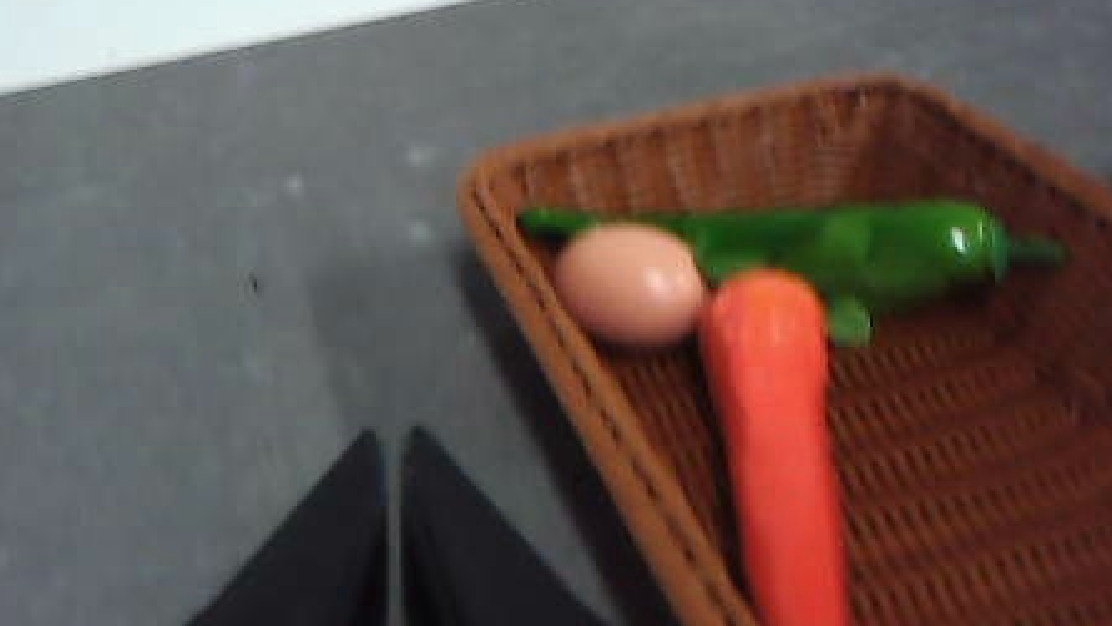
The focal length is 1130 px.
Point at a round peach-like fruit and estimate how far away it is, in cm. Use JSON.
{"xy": [632, 283], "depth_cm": 40.0}
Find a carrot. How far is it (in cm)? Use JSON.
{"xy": [779, 462], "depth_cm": 32.1}
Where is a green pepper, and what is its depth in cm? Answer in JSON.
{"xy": [851, 248], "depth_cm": 40.0}
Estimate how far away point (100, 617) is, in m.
0.363
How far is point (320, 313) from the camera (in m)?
0.495
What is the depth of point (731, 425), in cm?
33.9
